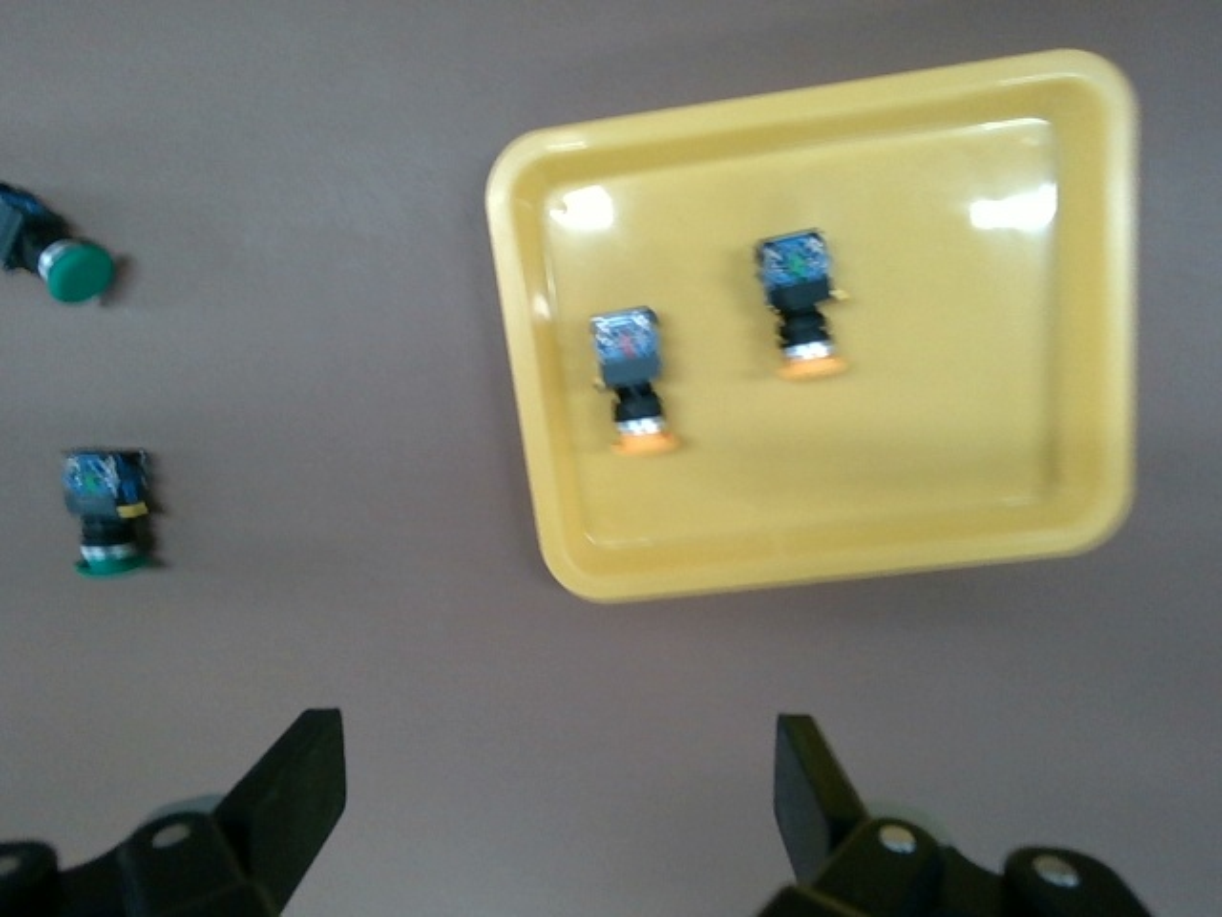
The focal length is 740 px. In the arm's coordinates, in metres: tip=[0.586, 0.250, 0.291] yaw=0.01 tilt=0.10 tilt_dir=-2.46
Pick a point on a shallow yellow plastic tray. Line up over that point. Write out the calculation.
Shallow yellow plastic tray: at (1089, 304)
Spot straight below the gripper: (631, 473)
Gap right in the image ≈ 0.254 m
Gap up in the image ≈ 0.097 m
Image right, in the arm's axes = (cos(yaw), sin(yaw)) = (cos(0.01), sin(0.01)) = (1.000, 0.010)
Image up, in the arm's axes = (-sin(yaw), cos(yaw)) = (-0.010, 1.000)
Move = gap right * image right + gap up * image up = 0.254 * (1.000, 0.010) + 0.097 * (-0.010, 1.000) = (0.253, 0.100) m
New position = tip + move = (0.586, 0.250) + (0.253, 0.100) = (0.839, 0.350) m
Distance to move = sqrt(0.253^2 + 0.100^2) = 0.272 m
Lined up before moving (within 0.02 m)? 0.272 >= 0.02, so no
